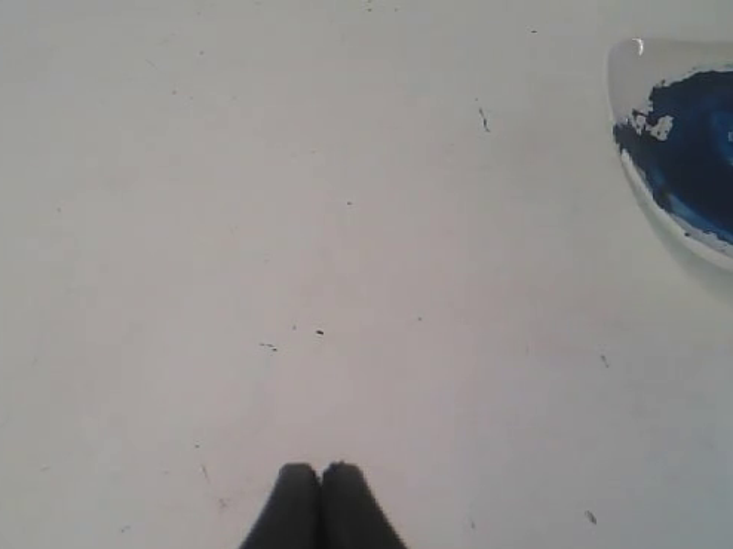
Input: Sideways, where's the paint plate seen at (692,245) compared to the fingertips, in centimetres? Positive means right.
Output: 16.8
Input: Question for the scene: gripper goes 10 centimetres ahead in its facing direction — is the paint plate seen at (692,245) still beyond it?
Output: Yes.
